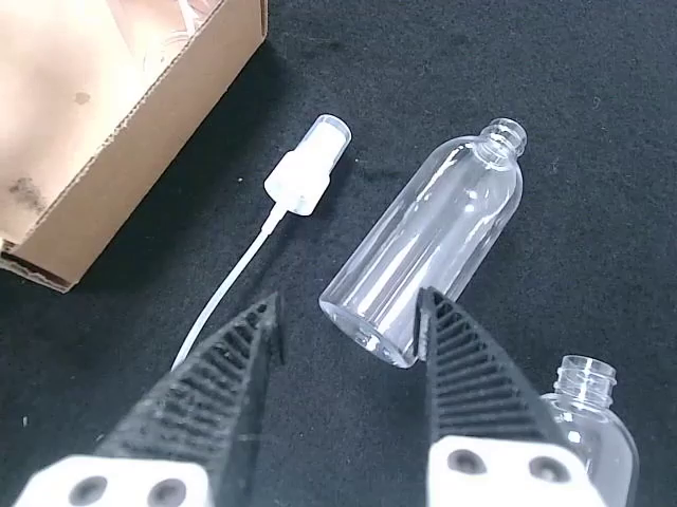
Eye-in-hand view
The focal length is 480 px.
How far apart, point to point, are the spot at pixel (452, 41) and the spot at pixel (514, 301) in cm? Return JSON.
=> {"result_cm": 13.1}
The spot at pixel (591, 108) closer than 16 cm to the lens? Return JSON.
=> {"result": false}
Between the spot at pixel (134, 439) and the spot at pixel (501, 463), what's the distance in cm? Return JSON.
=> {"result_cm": 6.2}
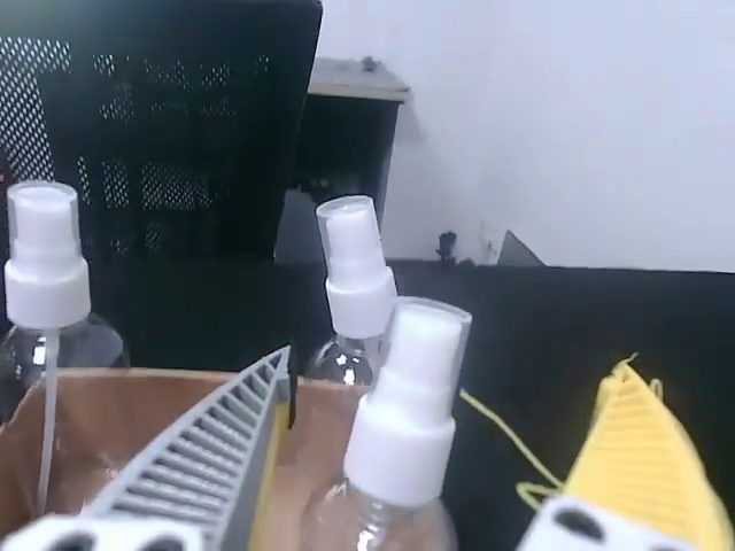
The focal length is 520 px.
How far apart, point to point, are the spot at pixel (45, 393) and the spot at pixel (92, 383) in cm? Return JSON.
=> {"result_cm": 1.4}
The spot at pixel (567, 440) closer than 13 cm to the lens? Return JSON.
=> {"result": false}
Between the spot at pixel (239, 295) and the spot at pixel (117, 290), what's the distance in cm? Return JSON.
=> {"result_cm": 9.1}
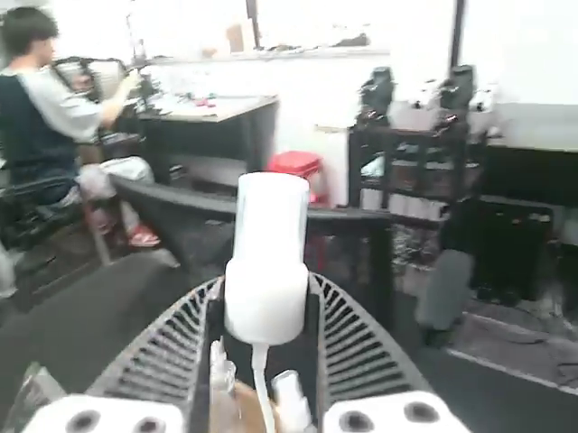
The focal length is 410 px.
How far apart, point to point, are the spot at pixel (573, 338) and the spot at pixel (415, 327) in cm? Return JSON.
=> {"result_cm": 106.9}
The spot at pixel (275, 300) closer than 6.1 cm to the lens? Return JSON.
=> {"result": false}
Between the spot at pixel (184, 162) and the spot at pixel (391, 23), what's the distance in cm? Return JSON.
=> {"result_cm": 141.4}
